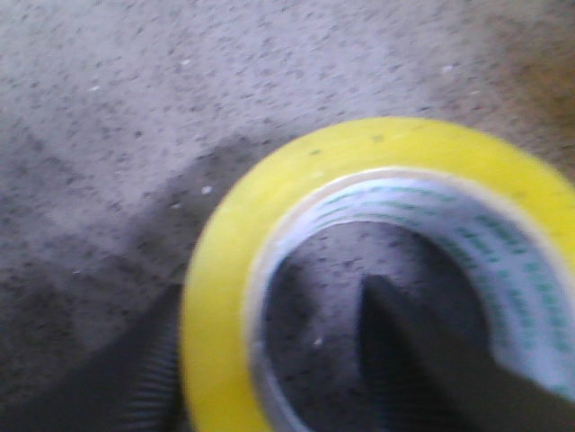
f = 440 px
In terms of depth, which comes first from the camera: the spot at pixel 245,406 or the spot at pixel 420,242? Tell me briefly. The spot at pixel 245,406, by the look of it.
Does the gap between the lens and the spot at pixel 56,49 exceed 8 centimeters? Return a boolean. true
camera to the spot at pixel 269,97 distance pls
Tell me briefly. Roughly 17.4 centimeters from the viewpoint.
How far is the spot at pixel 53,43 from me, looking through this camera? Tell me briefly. Roughly 18.0 centimeters from the viewpoint.
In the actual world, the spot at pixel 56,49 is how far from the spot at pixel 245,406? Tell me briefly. Straight line: 15.9 centimeters.
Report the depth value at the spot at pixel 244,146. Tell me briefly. The depth is 16.9 centimeters.
